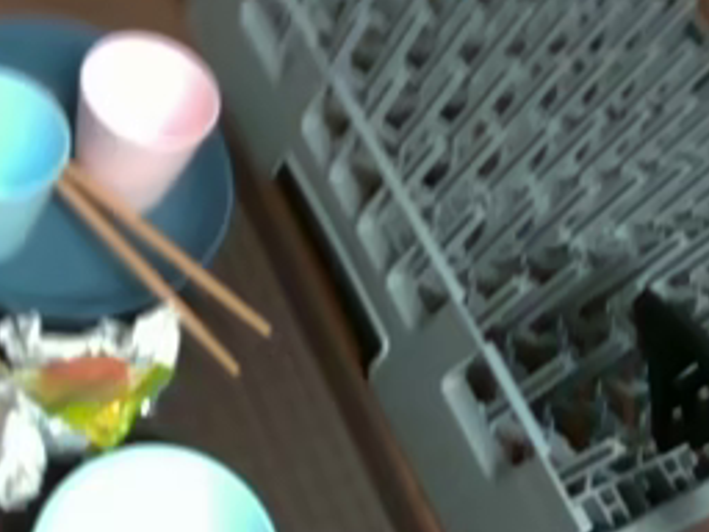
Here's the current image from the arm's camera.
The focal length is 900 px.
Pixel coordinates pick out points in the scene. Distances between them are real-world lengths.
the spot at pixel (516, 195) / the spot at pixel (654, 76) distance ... 24.6 cm.
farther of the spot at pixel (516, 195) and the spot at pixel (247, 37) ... The spot at pixel (516, 195).
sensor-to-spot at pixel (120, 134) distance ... 46.5 cm.
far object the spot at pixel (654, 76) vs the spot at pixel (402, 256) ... The spot at pixel (654, 76).
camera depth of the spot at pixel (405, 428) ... 54.1 cm.
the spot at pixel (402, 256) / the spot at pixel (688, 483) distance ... 25.9 cm.
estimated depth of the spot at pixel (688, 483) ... 60.8 cm.
